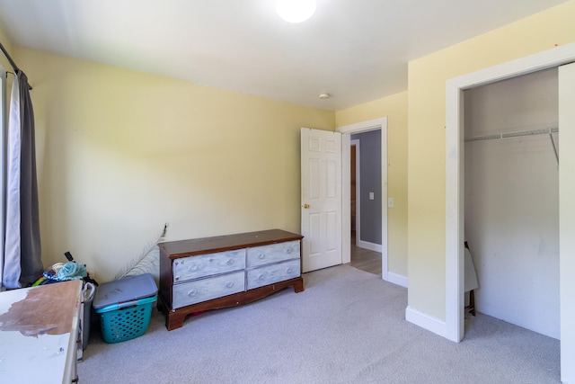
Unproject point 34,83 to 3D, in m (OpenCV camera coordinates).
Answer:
(-2.10, -0.90, 2.25)

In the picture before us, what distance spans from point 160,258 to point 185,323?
71 cm

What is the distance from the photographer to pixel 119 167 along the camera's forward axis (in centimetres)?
259

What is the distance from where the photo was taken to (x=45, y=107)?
90.4 inches

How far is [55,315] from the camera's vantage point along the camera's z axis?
1.09m

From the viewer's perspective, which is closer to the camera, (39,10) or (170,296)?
(39,10)

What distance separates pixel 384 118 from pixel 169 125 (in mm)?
2589

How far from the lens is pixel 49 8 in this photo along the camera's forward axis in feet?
5.68

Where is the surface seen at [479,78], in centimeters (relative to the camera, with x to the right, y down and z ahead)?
(143, -85, 203)

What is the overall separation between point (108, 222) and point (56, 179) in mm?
545

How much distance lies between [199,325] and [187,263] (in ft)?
1.87

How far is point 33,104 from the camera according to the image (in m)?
2.25

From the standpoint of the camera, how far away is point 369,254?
4.93 m

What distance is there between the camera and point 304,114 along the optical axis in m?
3.91

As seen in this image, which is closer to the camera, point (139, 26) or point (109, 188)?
point (139, 26)

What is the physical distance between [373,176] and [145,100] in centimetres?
402

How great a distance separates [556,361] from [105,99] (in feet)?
13.7

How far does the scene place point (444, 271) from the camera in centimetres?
225

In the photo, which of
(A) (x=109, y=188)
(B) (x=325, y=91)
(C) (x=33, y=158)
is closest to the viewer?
(C) (x=33, y=158)

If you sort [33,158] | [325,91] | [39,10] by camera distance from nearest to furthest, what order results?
1. [39,10]
2. [33,158]
3. [325,91]

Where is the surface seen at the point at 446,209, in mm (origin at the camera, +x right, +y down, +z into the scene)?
(1295, 147, 2223)

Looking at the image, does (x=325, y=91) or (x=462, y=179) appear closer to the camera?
(x=462, y=179)

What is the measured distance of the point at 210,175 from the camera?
313 centimetres
